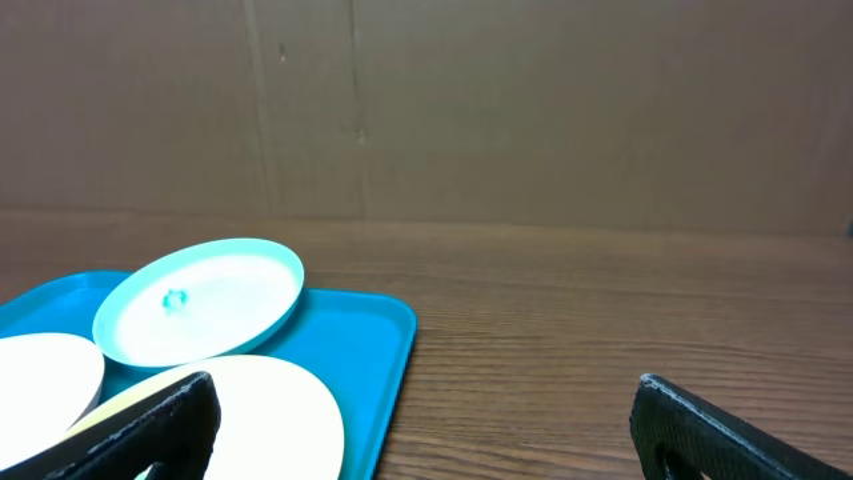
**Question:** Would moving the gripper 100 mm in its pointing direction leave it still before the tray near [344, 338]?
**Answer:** yes

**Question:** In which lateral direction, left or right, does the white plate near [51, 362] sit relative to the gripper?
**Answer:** Left!

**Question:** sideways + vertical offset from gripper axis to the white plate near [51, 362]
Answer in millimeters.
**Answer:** Move the gripper 316 mm left and 175 mm down.

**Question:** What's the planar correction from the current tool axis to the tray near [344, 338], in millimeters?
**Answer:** The in-plane displacement from the gripper axis to the tray near [344, 338] amounts to 73 mm left and 174 mm down.

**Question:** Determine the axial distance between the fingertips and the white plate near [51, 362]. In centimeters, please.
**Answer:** About 21.2 cm along the axis.

